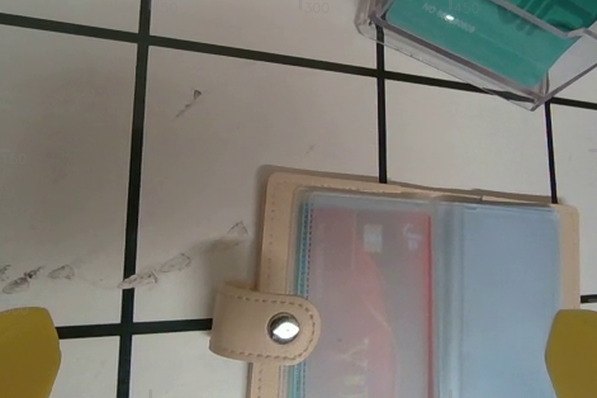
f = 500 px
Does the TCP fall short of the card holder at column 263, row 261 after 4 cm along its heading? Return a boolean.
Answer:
True
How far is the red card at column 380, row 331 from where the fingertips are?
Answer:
That's about 10.8 cm.
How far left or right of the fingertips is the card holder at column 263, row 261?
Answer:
Probably 1.4 cm to the left.
